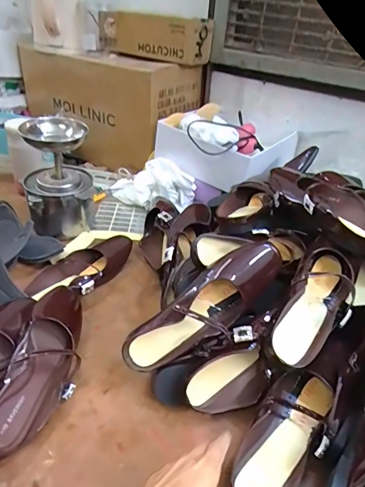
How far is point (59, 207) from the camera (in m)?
0.733
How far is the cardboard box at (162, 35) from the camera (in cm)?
100.2
